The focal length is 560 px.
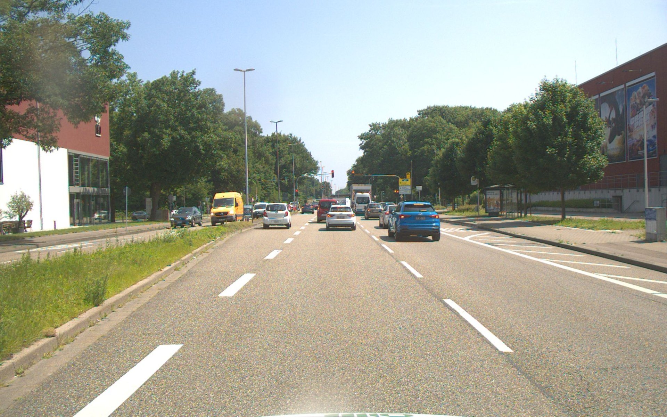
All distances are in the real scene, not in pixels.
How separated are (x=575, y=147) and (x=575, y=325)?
91.6 ft

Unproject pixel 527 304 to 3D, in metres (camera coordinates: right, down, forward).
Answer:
(2.85, 1.43, 8.50)

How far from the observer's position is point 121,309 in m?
8.05

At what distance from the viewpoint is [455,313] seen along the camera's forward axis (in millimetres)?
7725

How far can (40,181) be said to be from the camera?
49099 mm

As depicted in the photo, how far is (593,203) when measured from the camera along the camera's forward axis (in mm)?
48210

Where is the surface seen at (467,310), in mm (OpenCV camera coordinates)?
(1845, 1438, 8060)

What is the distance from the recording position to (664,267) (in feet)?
43.0

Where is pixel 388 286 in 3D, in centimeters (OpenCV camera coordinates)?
(92, 143, 1036)

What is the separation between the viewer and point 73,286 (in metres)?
8.38

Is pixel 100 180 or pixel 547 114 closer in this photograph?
pixel 547 114

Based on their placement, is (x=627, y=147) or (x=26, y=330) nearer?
(x=26, y=330)

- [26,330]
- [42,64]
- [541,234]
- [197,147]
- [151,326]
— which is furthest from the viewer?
[197,147]

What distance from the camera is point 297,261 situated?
14801 mm

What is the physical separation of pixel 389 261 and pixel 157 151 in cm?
4574

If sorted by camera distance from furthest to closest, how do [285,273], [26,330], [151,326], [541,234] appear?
[541,234] > [285,273] > [151,326] > [26,330]

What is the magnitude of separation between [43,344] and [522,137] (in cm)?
3133

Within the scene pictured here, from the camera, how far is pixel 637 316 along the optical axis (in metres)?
7.63

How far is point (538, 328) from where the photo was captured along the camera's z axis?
6.91m

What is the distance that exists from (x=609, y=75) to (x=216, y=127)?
4268cm

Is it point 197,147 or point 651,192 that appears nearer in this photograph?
point 651,192

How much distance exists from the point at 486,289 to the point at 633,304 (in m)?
2.30

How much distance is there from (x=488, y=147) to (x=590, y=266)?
3523cm
